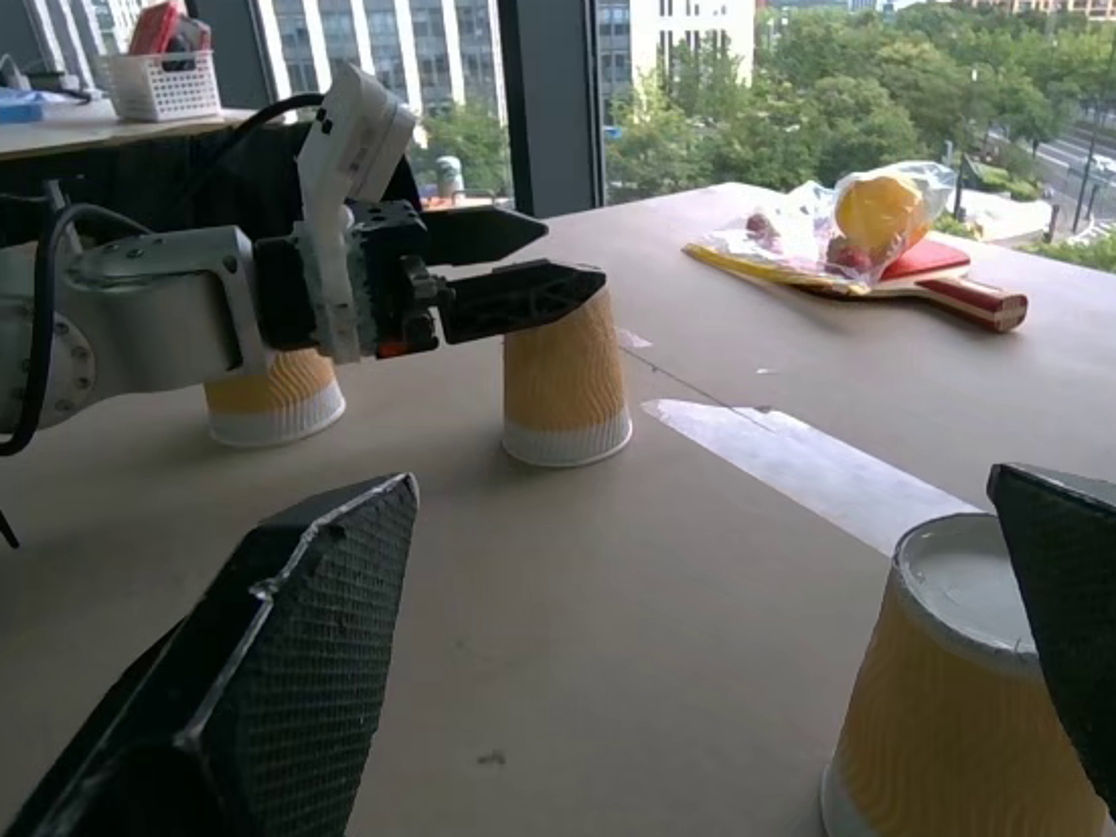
Prompt: Tell me the width of the cup @ x=568, y=418 in the real world.
Response: 5.8 cm.

